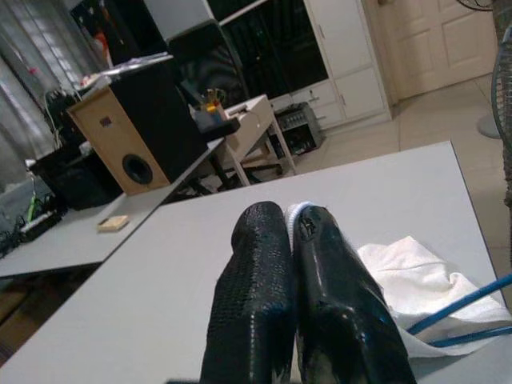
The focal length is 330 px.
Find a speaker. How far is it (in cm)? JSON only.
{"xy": [136, 122], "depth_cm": 94.5}
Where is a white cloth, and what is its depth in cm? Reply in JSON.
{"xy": [418, 283], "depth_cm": 31.8}
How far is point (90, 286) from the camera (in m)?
0.685
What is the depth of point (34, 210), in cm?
130.6
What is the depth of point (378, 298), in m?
0.063
